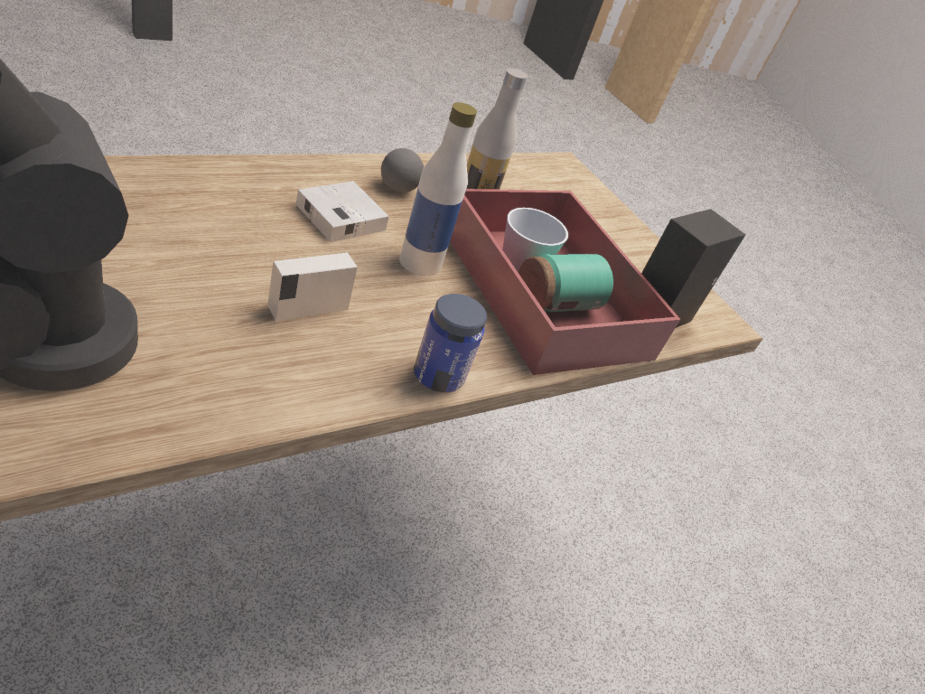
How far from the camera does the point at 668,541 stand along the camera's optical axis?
5.532 feet

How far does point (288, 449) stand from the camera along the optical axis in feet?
2.421

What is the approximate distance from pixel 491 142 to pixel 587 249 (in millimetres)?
216

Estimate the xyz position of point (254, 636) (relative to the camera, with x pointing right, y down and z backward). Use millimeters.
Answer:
(-366, 509, -1274)

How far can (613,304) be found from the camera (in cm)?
105.1

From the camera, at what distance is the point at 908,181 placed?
3555 millimetres

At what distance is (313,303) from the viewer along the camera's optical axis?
0.855 m

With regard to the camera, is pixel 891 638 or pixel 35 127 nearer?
pixel 35 127

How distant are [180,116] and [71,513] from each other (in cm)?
159.5

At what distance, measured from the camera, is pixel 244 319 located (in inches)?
32.84

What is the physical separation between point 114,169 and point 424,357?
0.522m

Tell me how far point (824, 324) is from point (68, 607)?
97.66 inches

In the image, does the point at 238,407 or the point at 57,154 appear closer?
the point at 57,154

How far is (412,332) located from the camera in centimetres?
89.8

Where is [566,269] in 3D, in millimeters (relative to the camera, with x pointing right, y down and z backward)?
(137, -101, -948)

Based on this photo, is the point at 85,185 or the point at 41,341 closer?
the point at 85,185

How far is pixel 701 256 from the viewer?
0.936m
